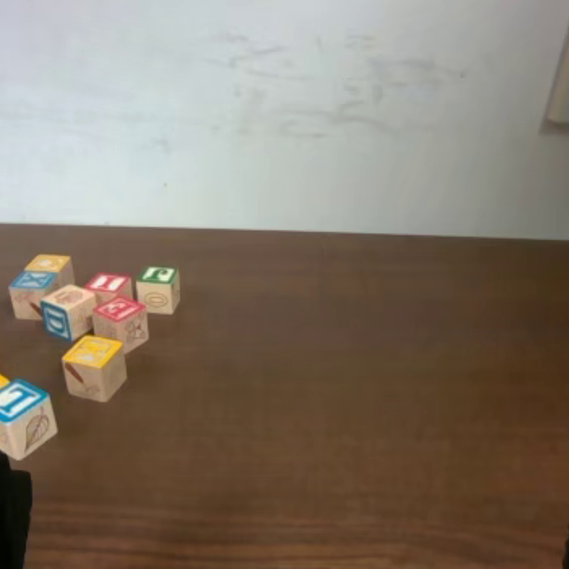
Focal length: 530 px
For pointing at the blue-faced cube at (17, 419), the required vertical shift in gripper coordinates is down.
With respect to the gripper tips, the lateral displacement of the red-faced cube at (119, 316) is 4.7 in to the left.
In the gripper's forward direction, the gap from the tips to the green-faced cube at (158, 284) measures 13.1 in.
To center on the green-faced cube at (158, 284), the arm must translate left.
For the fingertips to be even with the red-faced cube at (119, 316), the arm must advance 11.0 in.
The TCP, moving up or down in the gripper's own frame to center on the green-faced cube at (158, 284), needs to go 4.2 in down.
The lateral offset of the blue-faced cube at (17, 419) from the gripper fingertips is 5.8 in to the left.
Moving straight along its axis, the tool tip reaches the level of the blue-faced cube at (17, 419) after 6.6 in.
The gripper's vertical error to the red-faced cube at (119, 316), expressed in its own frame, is 4.4 in down.
